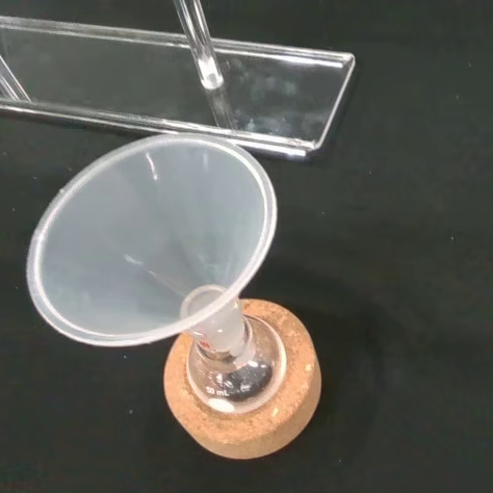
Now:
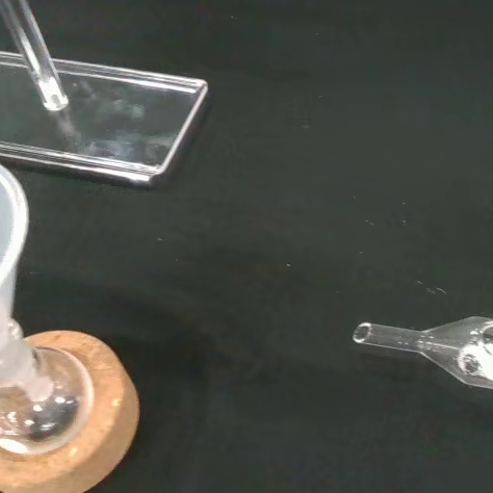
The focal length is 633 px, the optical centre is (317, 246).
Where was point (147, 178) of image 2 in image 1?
[304, 153]
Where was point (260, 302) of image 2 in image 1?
[428, 274]
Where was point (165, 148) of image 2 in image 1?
[321, 123]
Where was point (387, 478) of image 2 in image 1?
out of view
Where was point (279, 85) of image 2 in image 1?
[426, 56]
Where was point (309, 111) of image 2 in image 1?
[460, 82]
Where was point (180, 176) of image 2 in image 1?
[334, 150]
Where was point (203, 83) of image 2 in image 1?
[350, 57]
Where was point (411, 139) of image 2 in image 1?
out of view
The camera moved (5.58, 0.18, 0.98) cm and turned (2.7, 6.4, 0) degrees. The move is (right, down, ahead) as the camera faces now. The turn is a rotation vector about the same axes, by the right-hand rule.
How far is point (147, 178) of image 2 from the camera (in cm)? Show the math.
Same point in image 1: (304, 153)
Lens distortion: small
Without the rotation = (304, 153) rotated by (-2.7, -6.4, 0) degrees = (233, 183)
Shift in x = 233 − 147 = 86 px
Pixels from centre = 233 − 317 = -84 px
Depth = (focal length × move right − pixels from centre × move ahead) ÷ shift = (633 × 5.58 − (-84) × 0.98) ÷ 86 = (3532.14 − (-82.32)) ÷ 86 = 3614.46 ÷ 86 = 42.0 cm
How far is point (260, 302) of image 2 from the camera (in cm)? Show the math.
Same point in image 1: (428, 274)
Lens distortion: small
Without the rotation = (428, 274) rotated by (-2.7, -6.4, 0) degrees = (356, 303)
Shift in x = 356 − 260 = 96 px
Pixels from centre = 356 − 317 = 39 px
Depth = (focal length × move right − pixels from centre × move ahead) ÷ shift = (633 × 5.58 − 39 × 0.98) ÷ 96 = (3532.14 − 38.22) ÷ 96 = 3493.92 ÷ 96 = 36.4 cm
